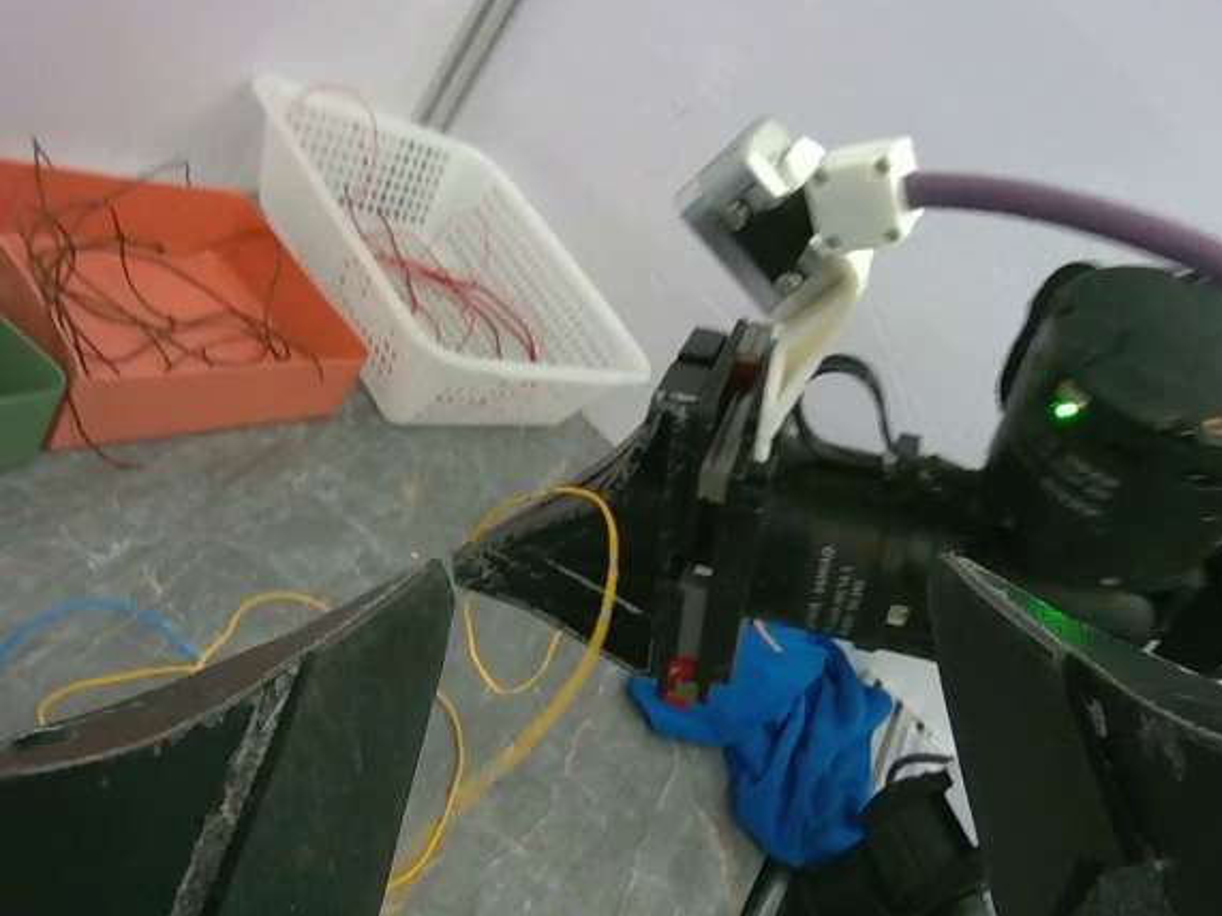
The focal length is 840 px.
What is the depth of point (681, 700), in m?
0.251
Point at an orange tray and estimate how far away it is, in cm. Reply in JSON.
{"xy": [225, 257], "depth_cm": 64.8}
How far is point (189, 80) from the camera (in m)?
0.645
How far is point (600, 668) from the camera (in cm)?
61.4
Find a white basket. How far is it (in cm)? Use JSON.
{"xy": [435, 185], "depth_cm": 85.7}
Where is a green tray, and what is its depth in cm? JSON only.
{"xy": [31, 377], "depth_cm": 41.8}
